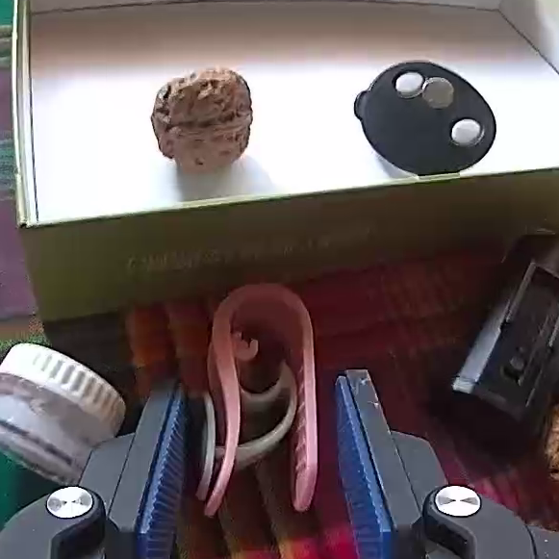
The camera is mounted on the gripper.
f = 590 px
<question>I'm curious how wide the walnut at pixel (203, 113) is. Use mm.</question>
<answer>28 millimetres</answer>
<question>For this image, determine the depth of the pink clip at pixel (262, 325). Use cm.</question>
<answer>13.5 centimetres</answer>
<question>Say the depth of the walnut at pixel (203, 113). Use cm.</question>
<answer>15.4 centimetres</answer>
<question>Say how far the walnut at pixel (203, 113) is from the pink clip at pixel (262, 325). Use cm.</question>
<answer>5.9 centimetres</answer>
